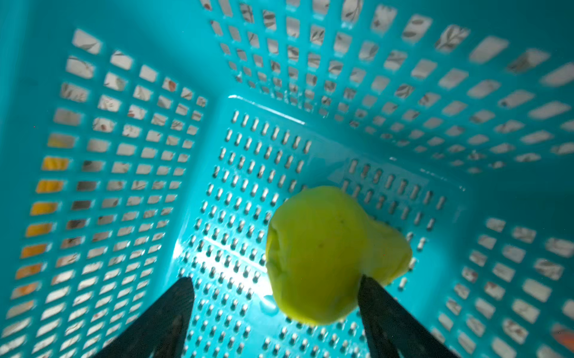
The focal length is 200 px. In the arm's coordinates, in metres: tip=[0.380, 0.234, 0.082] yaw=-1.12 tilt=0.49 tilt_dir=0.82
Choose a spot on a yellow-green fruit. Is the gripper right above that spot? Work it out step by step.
Yellow-green fruit: at (327, 244)
Spot straight below the gripper: (275, 285)
Offset right in the image ≈ 0.024 m
Offset up in the image ≈ 0.020 m
Image right, in the arm's axes = (cos(yaw), sin(yaw)) = (cos(-1.12), sin(-1.12)) = (0.436, -0.900)
Image up, in the arm's axes = (-sin(yaw), cos(yaw)) = (0.900, 0.436)
Move = offset right × image right + offset up × image up = 0.024 × (0.436, -0.900) + 0.020 × (0.900, 0.436) = (0.028, -0.013) m
Goal = tip + move = (0.380, 0.234) + (0.028, -0.013) = (0.408, 0.221) m
Length of the move = √(0.028² + (-0.013)²) = 0.031 m
Lined up (within 0.02 m)? 0.031 ≥ 0.02, so no
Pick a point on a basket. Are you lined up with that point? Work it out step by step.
Basket: at (178, 111)
Spot straight below the gripper: (275, 285)
Offset right in the image ≈ -0.072 m
Offset up in the image ≈ 0.090 m
Image right, in the arm's axes = (cos(yaw), sin(yaw)) = (cos(-1.12), sin(-1.12)) = (0.436, -0.900)
Image up, in the arm's axes = (-sin(yaw), cos(yaw)) = (0.900, 0.436)
Move = offset right × image right + offset up × image up = -0.072 × (0.436, -0.900) + 0.090 × (0.900, 0.436) = (0.050, 0.104) m
Goal = tip + move = (0.380, 0.234) + (0.050, 0.104) = (0.430, 0.338) m
Length of the move = √(0.050² + 0.104²) = 0.115 m
Lined up (within 0.02 m)? 0.115 ≥ 0.02, so no
